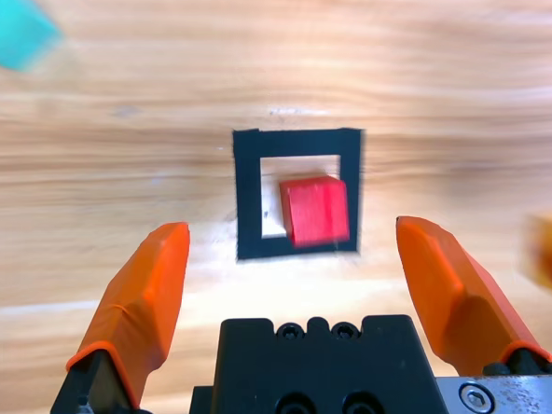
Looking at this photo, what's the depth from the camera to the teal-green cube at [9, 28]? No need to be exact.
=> 0.21 m
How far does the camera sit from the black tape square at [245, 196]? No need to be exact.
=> 0.29 m
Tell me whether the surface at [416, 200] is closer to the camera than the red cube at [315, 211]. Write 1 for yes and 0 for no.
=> 0
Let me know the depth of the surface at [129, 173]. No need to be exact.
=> 0.27 m
